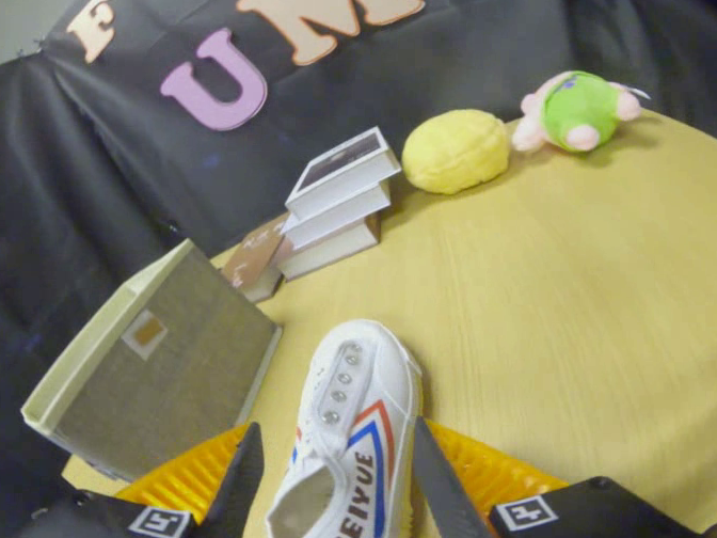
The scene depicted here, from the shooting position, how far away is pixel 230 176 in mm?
981

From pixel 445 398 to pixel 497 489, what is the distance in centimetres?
15.4

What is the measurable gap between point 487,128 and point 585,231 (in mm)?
222

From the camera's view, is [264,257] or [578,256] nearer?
[578,256]

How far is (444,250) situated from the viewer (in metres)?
0.388

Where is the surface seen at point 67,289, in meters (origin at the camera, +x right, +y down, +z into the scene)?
(-0.796, 0.048, 0.720)

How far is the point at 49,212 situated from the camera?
716mm

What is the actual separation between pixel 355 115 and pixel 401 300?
681mm

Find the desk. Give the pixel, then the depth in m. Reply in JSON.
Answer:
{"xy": [607, 322], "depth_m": 0.202}

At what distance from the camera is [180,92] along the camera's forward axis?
0.816m

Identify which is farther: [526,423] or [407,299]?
[407,299]

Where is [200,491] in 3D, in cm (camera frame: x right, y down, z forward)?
(-4.7, 7.6, 7.7)

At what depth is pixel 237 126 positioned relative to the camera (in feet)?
2.889

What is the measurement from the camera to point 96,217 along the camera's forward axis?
0.852m

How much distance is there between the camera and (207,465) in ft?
0.303

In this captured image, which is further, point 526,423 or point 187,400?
point 187,400

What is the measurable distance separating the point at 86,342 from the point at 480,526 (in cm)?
49.0

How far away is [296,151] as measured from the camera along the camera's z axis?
91.2 centimetres

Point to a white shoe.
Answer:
(351, 451)
